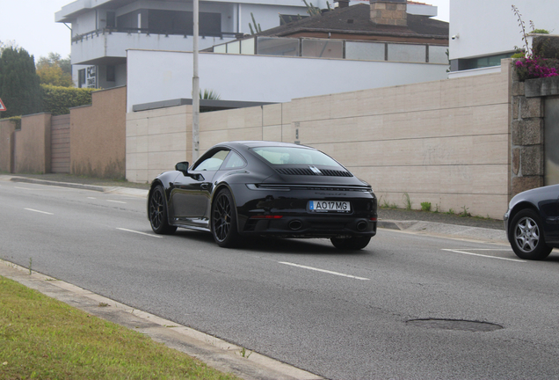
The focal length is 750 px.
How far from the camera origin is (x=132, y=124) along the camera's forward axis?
103ft

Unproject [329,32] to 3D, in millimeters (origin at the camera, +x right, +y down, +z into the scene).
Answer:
(2707, -8552, 40812)

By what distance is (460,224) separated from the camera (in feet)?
48.5

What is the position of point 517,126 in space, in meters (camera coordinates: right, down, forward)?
(4.86, -1.30, 15.31)

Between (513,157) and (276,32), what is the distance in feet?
102

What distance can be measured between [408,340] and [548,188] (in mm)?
5250

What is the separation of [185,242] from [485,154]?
301 inches

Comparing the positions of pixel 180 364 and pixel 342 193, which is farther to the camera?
pixel 342 193

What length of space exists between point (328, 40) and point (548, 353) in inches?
1223

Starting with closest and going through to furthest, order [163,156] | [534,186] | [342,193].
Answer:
[342,193] → [534,186] → [163,156]

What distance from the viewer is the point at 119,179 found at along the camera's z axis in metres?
32.2

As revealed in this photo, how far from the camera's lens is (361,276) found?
8.17m

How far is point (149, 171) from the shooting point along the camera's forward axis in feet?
97.5

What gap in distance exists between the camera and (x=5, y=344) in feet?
13.8

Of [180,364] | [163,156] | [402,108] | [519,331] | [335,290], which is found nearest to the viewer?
[180,364]

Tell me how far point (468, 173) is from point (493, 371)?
12069 millimetres

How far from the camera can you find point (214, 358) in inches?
186

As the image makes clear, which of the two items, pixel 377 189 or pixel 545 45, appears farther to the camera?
pixel 377 189

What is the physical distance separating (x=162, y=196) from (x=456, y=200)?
7405mm

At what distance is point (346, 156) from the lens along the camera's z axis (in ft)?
64.9

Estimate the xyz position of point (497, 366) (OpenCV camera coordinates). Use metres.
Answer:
(1.37, 1.11, 4.73)

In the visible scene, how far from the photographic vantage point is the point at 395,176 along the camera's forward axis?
1822 centimetres

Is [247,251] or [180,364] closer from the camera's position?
[180,364]
